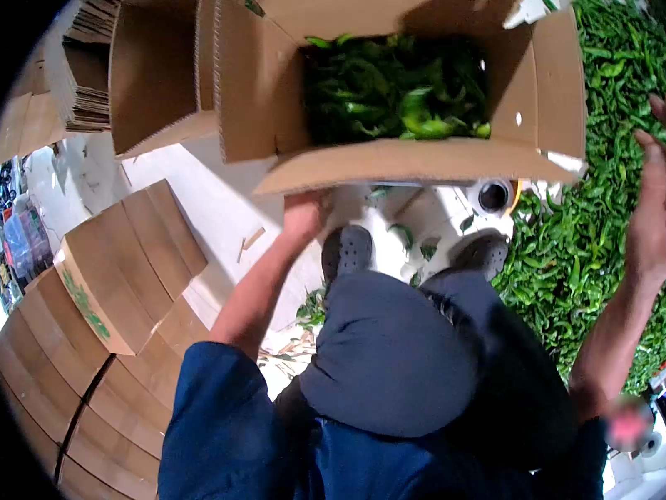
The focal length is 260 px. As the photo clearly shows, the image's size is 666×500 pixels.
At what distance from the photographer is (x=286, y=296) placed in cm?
71.8

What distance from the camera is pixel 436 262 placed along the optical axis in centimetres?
58.5

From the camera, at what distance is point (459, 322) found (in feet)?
1.423

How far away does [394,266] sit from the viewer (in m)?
0.617

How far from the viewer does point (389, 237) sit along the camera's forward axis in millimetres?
580

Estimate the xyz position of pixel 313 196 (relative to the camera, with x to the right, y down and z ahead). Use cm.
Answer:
(-3.8, -10.2, 47.9)

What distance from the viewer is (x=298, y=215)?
1.548 feet

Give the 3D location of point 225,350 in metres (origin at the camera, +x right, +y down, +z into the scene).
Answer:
(-0.132, 0.118, 0.270)

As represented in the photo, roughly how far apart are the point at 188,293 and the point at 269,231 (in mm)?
423

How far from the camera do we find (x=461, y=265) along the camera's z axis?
1.857 feet

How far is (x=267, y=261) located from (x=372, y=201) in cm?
26.6

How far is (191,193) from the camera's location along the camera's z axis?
0.622 m

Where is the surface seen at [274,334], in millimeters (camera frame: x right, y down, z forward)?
(-203, 281, 812)

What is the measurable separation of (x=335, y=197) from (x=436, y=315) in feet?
1.288

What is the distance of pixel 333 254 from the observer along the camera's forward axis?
58.2 centimetres
